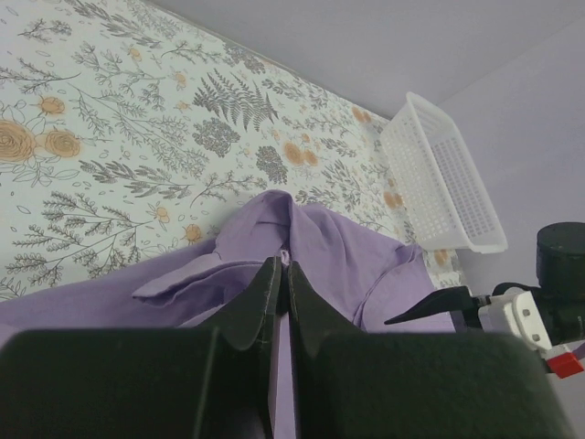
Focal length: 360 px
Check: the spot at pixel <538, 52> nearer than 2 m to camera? yes
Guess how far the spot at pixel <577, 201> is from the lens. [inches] It's 28.8 in away.
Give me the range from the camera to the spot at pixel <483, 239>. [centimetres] About 81.4 cm.
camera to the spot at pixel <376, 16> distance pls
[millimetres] It's roughly 612 mm from the lens.
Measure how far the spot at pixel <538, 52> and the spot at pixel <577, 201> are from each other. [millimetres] Roughly 342 mm.
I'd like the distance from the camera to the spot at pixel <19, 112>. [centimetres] Close to 30.1 cm.
